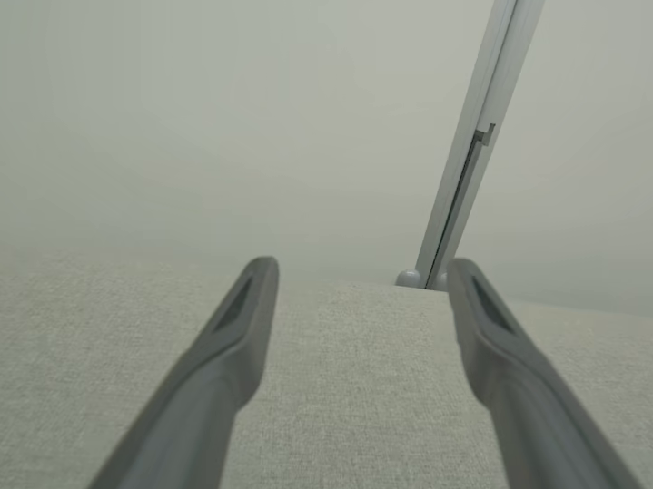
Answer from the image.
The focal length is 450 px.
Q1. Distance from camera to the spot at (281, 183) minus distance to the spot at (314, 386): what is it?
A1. Approximately 15.4 inches

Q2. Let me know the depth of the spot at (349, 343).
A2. Approximately 13.3 inches

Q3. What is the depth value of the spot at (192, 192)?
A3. Approximately 27.0 inches

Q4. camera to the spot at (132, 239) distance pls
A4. Approximately 28.3 inches

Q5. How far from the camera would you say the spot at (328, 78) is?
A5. Approximately 24.3 inches

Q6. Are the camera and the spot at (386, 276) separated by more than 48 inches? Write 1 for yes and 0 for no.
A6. 0

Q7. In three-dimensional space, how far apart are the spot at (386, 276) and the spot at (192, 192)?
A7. Approximately 13.2 inches

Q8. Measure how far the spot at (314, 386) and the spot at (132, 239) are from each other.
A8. Approximately 20.8 inches

